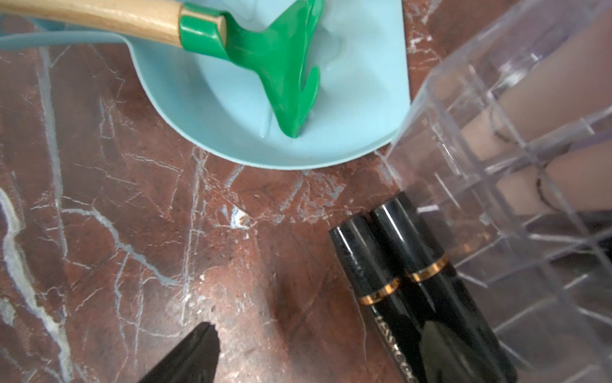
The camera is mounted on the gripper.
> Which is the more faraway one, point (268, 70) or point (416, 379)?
Point (268, 70)
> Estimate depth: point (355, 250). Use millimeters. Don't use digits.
One hundred six millimetres
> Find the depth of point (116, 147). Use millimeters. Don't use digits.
One hundred forty-eight millimetres
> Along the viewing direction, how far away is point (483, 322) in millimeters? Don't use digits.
Ninety-seven millimetres
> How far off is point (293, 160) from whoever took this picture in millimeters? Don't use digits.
One hundred twenty millimetres
